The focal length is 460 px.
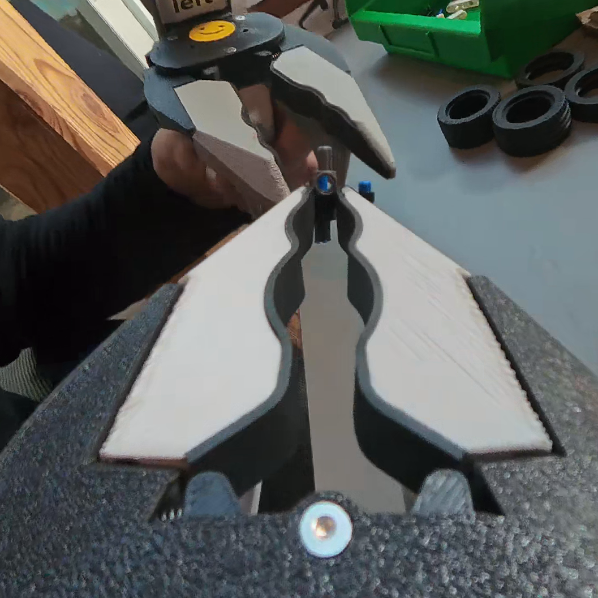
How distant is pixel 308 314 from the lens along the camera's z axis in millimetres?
291

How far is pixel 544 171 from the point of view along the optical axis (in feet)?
0.82

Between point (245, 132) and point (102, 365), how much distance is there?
130 millimetres

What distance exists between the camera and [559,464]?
0.210 feet

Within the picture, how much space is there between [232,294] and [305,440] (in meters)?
0.17

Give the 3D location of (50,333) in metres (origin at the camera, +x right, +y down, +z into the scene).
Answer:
(-0.216, 0.026, 0.423)

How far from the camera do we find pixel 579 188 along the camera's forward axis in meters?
0.23

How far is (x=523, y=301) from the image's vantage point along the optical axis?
0.700ft

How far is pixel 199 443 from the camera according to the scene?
6.9cm

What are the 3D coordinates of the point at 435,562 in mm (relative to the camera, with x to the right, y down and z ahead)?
(15, 28, 52)

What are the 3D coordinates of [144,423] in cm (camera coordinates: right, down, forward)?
(-2.2, 1.8, 7.2)

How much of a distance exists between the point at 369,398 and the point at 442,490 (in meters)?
0.02

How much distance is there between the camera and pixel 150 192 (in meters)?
0.35

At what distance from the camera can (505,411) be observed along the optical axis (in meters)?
0.07

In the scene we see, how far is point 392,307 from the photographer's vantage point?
0.291ft
